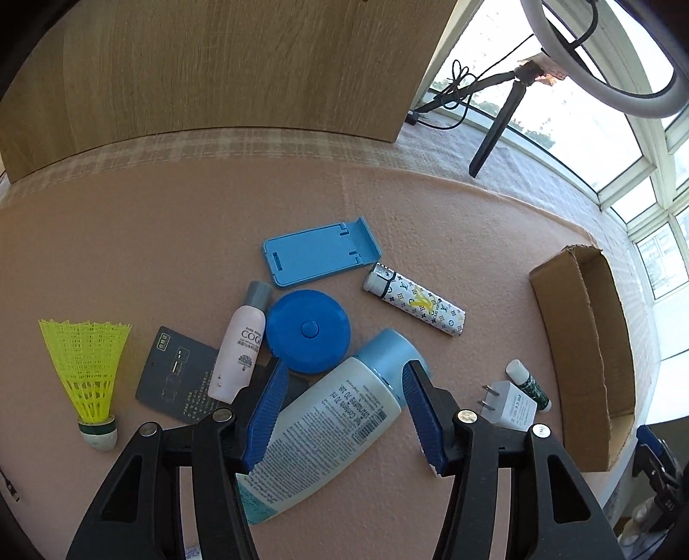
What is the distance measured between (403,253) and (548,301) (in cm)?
17.8

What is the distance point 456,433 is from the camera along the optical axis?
6.9 cm

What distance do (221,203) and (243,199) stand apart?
0.67 inches

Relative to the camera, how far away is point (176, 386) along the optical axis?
12.4cm

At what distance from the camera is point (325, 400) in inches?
4.94

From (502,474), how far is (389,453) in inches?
4.74

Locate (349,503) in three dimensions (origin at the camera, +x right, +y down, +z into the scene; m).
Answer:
(0.002, 0.131, 0.128)

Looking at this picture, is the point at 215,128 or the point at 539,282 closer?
the point at 215,128

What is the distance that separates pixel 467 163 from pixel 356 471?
36.7 cm

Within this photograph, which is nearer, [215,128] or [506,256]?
[215,128]

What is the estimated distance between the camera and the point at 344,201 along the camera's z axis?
208 mm

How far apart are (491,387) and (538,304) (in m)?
0.131

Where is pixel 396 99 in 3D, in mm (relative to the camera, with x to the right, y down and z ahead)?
(52, -200, 216)

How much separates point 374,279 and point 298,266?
0.051 metres

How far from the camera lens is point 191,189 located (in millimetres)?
174

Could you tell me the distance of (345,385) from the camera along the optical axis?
0.427 feet

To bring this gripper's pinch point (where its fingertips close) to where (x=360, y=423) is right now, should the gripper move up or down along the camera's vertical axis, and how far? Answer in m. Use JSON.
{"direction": "down", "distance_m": 0.031}

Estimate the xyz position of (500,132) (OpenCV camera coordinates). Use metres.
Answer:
(0.199, -0.208, 0.253)

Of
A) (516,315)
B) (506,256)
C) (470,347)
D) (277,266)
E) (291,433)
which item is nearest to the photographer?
(291,433)

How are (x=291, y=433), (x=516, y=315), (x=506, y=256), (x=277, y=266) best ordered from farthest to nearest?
(x=506, y=256) > (x=516, y=315) > (x=277, y=266) > (x=291, y=433)

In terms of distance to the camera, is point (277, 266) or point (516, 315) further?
point (516, 315)

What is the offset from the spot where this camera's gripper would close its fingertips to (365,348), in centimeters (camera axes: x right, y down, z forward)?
(1.1, -0.4, 1.7)

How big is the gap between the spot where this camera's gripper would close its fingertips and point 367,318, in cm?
5.2

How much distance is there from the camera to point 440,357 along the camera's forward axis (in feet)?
0.597

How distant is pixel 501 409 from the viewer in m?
0.157

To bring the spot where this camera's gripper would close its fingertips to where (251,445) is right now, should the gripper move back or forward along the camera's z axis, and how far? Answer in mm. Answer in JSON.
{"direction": "back", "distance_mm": 64}

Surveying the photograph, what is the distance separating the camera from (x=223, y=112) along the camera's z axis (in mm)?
192
